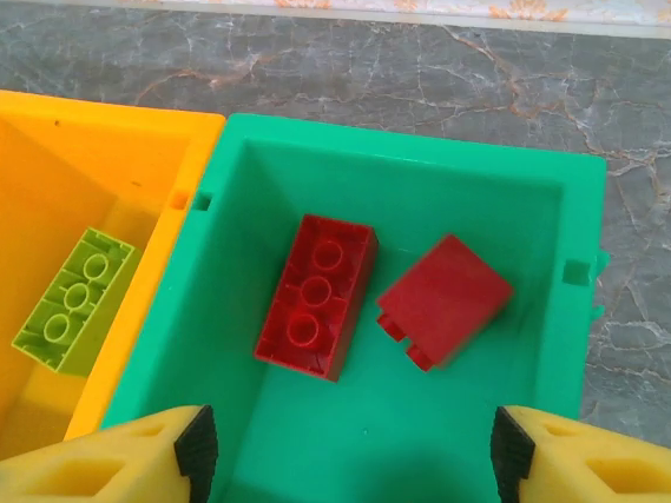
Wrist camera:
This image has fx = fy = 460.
1. Camera distance of the green bin at x=559, y=330?
11.1 centimeters
2. farther from camera: the spot at pixel x=583, y=198 than the spot at pixel x=125, y=219?
no
3. Give me the depth of the spot at pixel x=488, y=7.
26.0 centimeters
4. Could you estimate how far the spot at pixel x=573, y=321 is from the camera?
11.1 centimeters
5. does the spot at pixel x=375, y=181 sit further than 40 centimeters away from the lens
no
6. How far back from the lens is the spot at pixel x=471, y=39?
24.7 centimeters
7. Let me check the distance from the green bin at x=559, y=330 to the spot at pixel x=488, y=7.
22.1 centimeters
8. does the spot at pixel x=4, y=412 sit further than 10 centimeters away from the lens
yes
